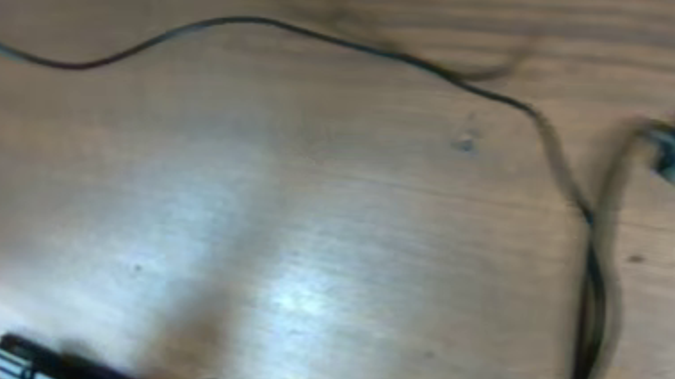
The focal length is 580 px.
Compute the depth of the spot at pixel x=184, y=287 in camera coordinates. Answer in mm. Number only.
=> 473
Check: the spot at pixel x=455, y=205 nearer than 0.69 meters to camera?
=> Yes
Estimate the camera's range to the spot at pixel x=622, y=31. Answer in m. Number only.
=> 0.238
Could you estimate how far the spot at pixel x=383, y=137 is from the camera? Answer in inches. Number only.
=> 12.7
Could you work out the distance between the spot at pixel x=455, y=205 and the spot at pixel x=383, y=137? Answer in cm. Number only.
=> 5.5
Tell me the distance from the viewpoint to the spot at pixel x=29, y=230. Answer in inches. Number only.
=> 23.0
